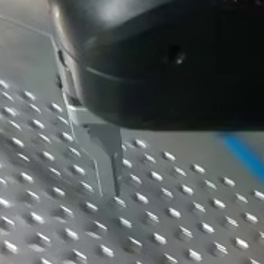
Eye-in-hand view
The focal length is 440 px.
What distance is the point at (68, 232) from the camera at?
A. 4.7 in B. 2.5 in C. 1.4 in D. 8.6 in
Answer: D
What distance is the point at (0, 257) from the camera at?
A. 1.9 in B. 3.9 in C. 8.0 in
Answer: C
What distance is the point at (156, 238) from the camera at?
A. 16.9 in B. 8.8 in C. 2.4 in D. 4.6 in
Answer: B
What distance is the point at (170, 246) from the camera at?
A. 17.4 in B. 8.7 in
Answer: B
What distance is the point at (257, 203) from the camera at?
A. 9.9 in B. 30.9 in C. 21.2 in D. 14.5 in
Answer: A
